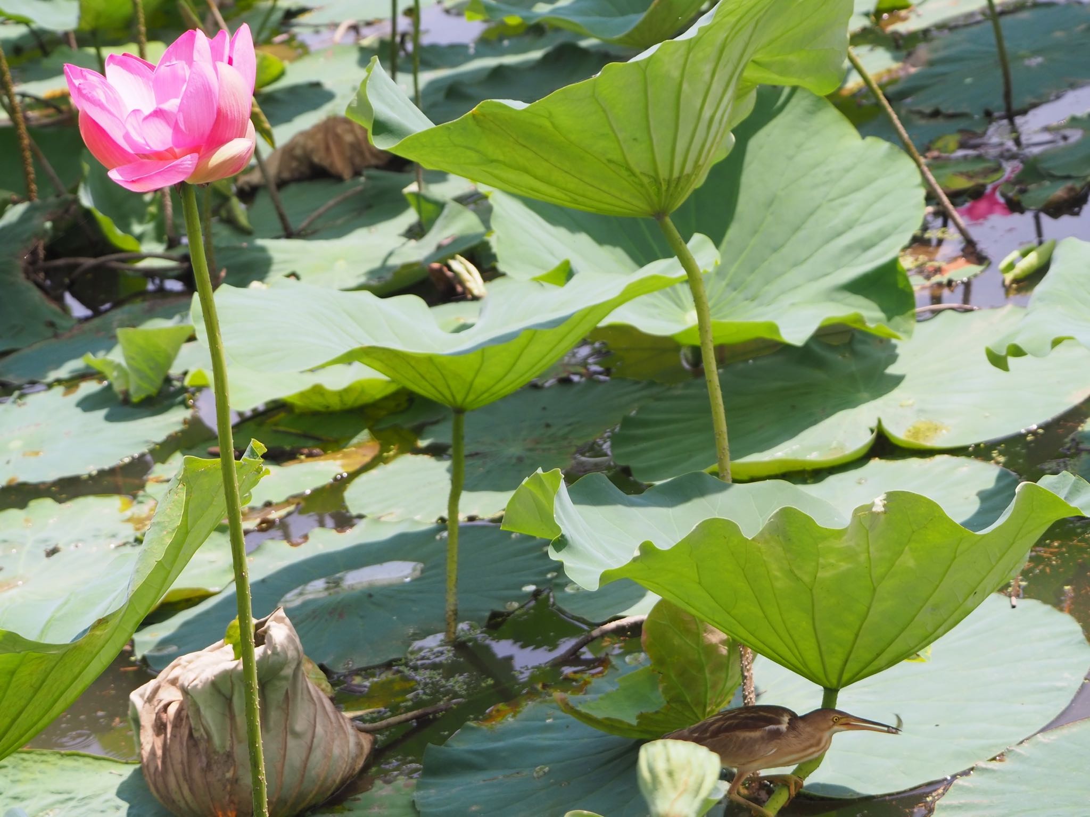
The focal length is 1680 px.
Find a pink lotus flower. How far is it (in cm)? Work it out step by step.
Position in the image: (171, 112)
Edge pixels: (82, 134), (252, 91)
Size in the image = √((252 − 82)² + (134 − 91)²) = 175 px
Physical size ≈ 17.5 cm
Distance = focal length × physical size ÷ size in the image = 1680 × 17.5 ÷ 175 = 168.0 cm
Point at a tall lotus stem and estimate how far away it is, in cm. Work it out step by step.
Position in the image: (713, 398)
Edge pixels: (665, 215), (752, 702)
Size in the image = √((752 − 665)² + (702 − 215)²) = 495 px
Physical size ≈ 65.3 cm
Distance = focal length × physical size ÷ size in the image = 1680 × 65.3 ÷ 495 = 221.6 cm
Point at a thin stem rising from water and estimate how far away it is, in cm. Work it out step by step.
Position in the image: (453, 517)
Edge pixels: (449, 642), (458, 409)
Size in the image = √((458 − 449)² + (642 − 409)²) = 233 px
Physical size ≈ 33.8 cm
Distance = focal length × physical size ÷ size in the image = 1680 × 33.8 ÷ 233 = 243.7 cm
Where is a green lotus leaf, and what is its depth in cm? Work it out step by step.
Position in the image: (421, 340)
Edge pixels: (224, 340), (713, 266)
Size in the image = √((713 − 224)² + (340 − 266)²) = 495 px
Physical size ≈ 71.3 cm
Distance = focal length × physical size ÷ size in the image = 1680 × 71.3 ÷ 495 = 242.0 cm
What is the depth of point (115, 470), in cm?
316.8
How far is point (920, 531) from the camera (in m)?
1.81
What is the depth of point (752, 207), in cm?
301.0
